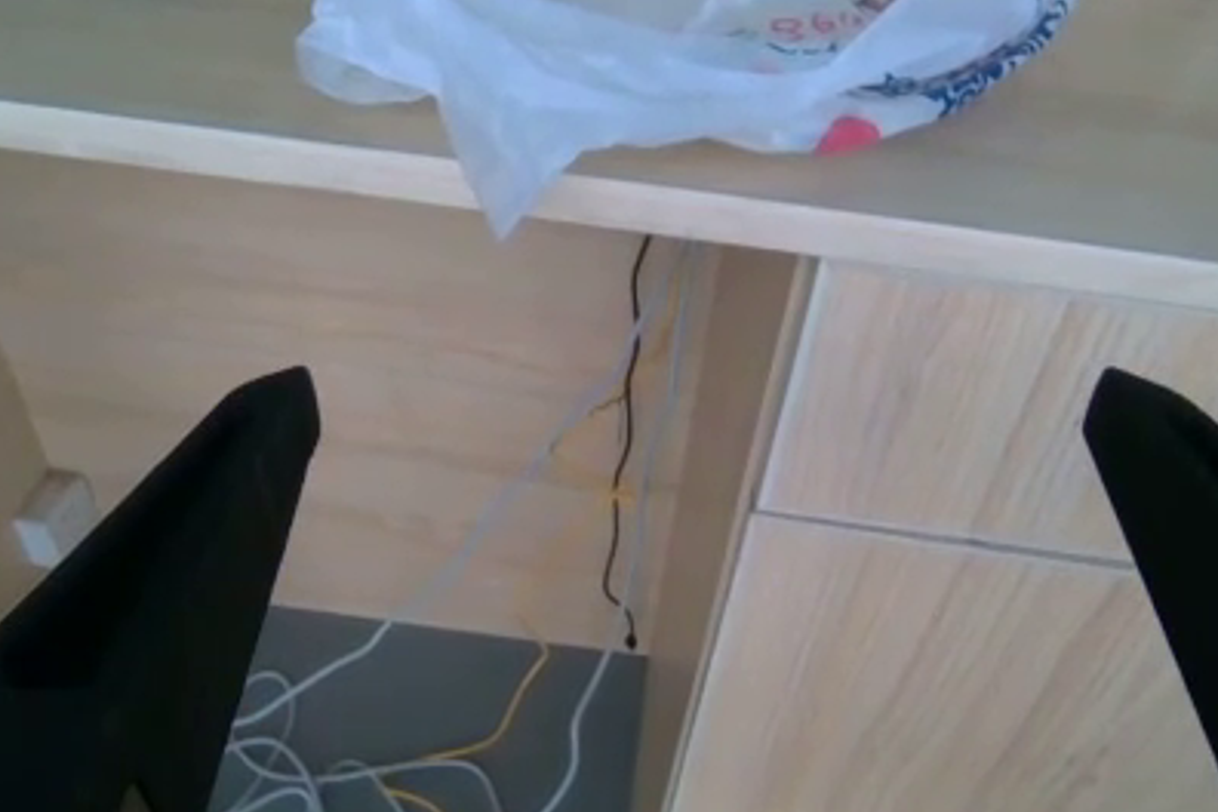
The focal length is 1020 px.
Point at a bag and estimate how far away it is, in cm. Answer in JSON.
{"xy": [764, 7], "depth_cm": 45.8}
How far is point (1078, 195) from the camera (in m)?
0.380
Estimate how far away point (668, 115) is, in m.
0.315
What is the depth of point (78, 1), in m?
0.430
